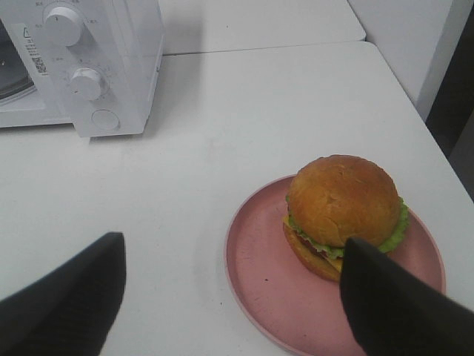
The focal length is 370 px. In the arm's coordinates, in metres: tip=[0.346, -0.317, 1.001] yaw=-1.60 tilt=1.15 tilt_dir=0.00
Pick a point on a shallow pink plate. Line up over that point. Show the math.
Shallow pink plate: pixel (274, 296)
Where the gripper would land: below the picture
Error right in the picture: about 0.026 m
Error up in the picture: about 0.103 m
Picture right, in the arm's axes = (cos(yaw), sin(yaw)) = (cos(-1.60), sin(-1.60)) = (-0.029, -1.000)
Picture up, in the arm's axes = (-sin(yaw), cos(yaw)) = (1.000, -0.029)
Move = error right * picture right + error up * picture up = 0.026 * (-0.029, -1.000) + 0.103 * (1.000, -0.029) = (0.102, -0.029) m
New position = tip + move = (0.346, -0.317) + (0.102, -0.029) = (0.448, -0.346) m
Distance to move = sqrt(0.102^2 + (-0.029)^2) = 0.106 m
Already lined up (within 0.02 m)? 0.106 >= 0.02, so no
